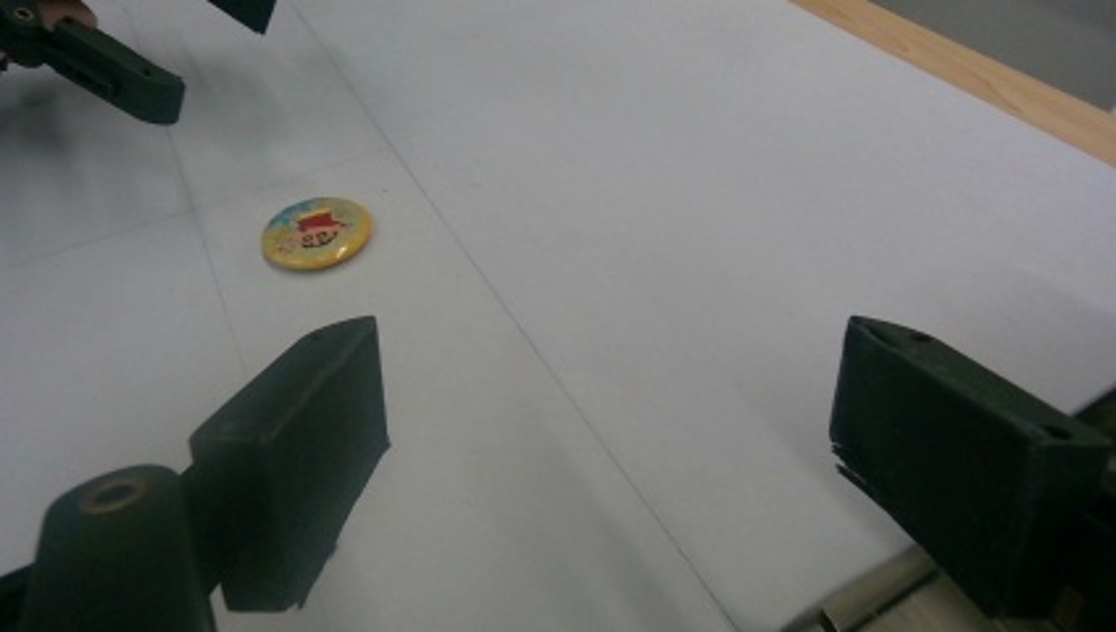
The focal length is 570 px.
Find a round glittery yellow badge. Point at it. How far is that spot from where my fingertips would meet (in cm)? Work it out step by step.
Where the fingertips would meet: pixel (602, 348), depth ≈ 11.2 cm
Round glittery yellow badge: pixel (319, 230), depth ≈ 23.2 cm
Forward = object depth - fingertip depth = 23.2 - 11.2 = 12.0 cm
Right of the fingertips ≈ -10.5 cm
Down from the fingertips ≈ -4.1 cm
Distance = √(forward² + right² + down²) = √(12.0² + (-10.5)² + (-4.1)²) = 16.5 cm
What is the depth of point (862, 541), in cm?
16.6
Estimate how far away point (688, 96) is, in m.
0.314
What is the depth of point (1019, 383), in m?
0.202
